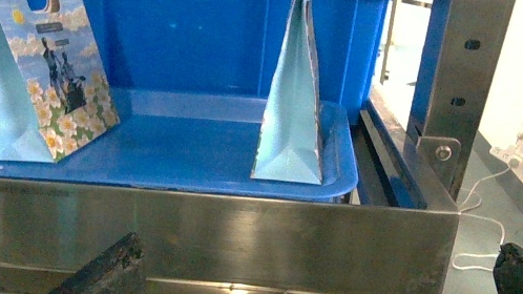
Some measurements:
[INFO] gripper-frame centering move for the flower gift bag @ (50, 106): 215 mm left, 78 mm down.
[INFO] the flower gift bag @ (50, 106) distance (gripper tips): 344 mm.
